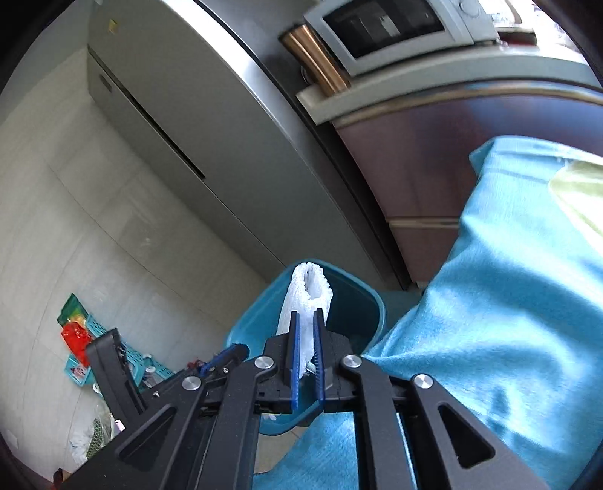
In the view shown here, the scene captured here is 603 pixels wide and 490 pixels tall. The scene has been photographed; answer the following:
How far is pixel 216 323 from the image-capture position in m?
1.300

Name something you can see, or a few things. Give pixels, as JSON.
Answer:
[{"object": "teal cloth", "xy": [509, 302]}]

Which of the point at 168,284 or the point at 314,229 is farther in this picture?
the point at 168,284

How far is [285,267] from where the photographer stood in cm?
109.7

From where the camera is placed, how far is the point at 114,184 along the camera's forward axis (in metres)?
0.853

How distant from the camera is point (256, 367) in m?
0.079

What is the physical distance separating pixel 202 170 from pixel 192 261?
0.616m

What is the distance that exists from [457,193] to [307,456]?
542 mm

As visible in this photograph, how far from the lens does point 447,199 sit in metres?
0.455

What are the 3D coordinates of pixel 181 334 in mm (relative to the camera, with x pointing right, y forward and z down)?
(-699, 1154, 423)

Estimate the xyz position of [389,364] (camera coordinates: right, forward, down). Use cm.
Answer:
(4.9, 11.5, 5.8)

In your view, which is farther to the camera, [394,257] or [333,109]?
[394,257]

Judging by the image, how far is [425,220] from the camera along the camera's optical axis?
54.6cm

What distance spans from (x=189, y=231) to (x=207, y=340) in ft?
2.124

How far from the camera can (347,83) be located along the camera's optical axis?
40.7cm

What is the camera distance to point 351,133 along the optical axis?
45.9 centimetres

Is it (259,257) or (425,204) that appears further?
(259,257)

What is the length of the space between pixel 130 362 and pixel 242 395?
1.130m
